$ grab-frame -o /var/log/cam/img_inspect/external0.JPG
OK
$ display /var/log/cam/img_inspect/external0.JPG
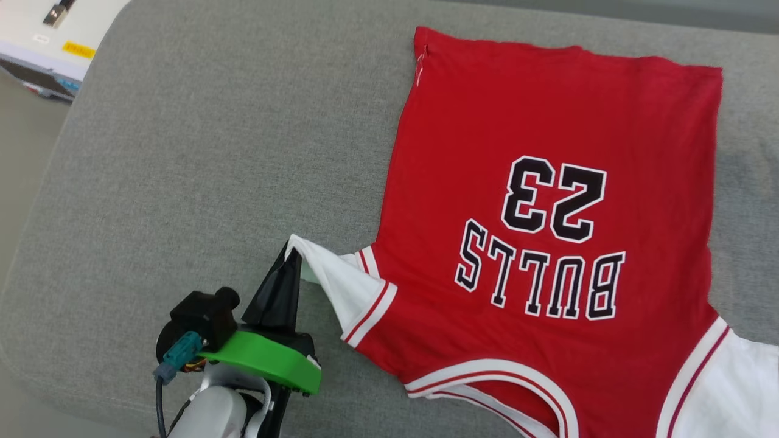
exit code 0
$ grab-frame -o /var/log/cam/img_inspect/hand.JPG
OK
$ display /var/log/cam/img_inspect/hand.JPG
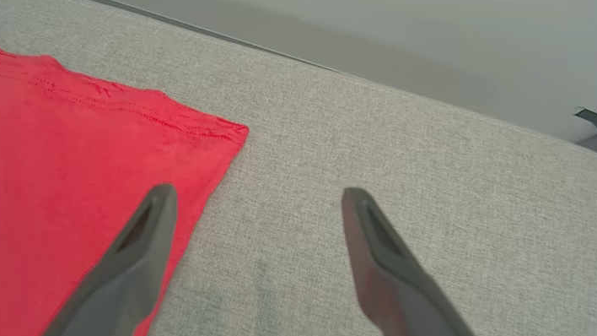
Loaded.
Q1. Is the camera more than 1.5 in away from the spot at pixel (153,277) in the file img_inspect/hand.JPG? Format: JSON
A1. {"estimate": true}

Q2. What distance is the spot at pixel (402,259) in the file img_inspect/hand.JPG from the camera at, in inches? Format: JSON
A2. {"estimate_in": 3.4}

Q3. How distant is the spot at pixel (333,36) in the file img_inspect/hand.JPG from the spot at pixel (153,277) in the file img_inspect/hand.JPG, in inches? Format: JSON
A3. {"estimate_in": 21.0}

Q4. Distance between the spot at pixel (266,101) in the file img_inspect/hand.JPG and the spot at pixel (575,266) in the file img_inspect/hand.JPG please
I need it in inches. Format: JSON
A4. {"estimate_in": 9.8}

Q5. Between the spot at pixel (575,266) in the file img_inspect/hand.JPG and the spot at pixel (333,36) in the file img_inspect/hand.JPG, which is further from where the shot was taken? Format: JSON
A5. {"estimate": "spot at pixel (333,36) in the file img_inspect/hand.JPG"}

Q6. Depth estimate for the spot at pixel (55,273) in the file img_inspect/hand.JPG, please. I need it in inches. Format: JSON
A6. {"estimate_in": 9.3}

